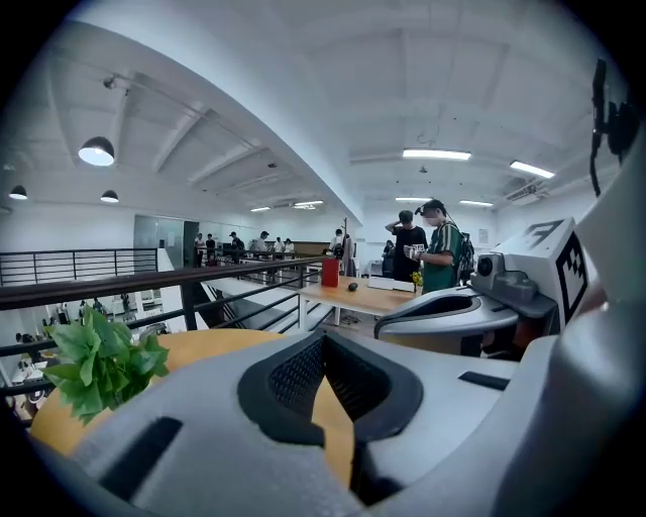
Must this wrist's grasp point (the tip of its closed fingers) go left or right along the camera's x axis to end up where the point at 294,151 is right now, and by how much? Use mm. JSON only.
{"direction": "left", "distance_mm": 320}

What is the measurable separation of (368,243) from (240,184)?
5499 millimetres

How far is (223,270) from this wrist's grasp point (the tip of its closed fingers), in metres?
1.034

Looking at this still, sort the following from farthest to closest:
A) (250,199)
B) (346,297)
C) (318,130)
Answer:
1. (250,199)
2. (318,130)
3. (346,297)

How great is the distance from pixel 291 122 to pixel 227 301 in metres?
1.869

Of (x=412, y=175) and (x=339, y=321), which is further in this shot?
(x=412, y=175)

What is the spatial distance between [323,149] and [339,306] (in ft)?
7.856

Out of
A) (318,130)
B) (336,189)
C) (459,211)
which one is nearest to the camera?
(318,130)

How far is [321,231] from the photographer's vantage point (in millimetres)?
6122

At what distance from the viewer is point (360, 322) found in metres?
2.339

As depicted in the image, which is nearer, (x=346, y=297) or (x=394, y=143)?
(x=346, y=297)

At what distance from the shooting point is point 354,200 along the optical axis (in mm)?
4437

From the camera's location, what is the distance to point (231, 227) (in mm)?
6362

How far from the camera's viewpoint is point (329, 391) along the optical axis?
35.0 cm

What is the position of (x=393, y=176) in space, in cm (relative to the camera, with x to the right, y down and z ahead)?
(220.0, -255.5, 424.8)

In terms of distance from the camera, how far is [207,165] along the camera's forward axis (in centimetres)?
365.0

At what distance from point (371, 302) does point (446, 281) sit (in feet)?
2.475

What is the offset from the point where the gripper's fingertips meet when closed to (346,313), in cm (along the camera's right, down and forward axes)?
(41.9, 98.5, 257.4)

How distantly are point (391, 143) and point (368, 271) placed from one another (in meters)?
4.520

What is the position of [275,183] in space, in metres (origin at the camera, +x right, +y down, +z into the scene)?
(-1.736, -2.656, 5.045)

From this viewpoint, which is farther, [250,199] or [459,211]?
[250,199]

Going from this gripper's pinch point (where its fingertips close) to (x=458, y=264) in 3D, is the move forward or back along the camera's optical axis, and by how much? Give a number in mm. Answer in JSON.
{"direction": "forward", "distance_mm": 984}

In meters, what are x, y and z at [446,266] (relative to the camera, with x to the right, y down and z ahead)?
(1.104, 0.081, 1.151)

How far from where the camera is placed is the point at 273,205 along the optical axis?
20.733 ft

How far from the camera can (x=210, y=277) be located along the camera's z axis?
0.811m

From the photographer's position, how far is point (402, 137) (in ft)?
8.304

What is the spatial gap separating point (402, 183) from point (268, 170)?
437.9 cm
